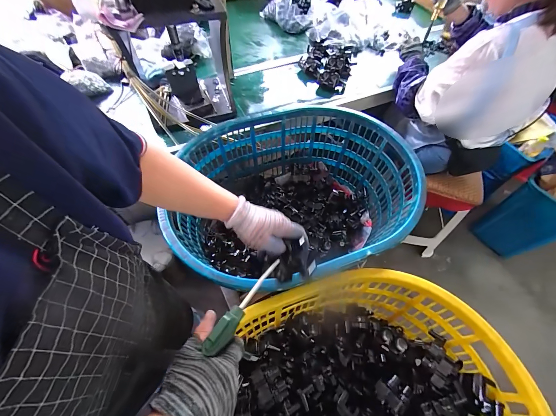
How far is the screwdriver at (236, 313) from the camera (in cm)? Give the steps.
Opposite edges: (279, 259), (204, 355)
Real size parallel to the image plane ≈ 16.8 cm
Apparent size = √((279 - 204)² + (355 - 259)²) = 122 px
Focal length ≈ 250 px
Distance from the camera = focal length × real size / apparent size = 250 × 16.8 / 122 = 34.4 cm
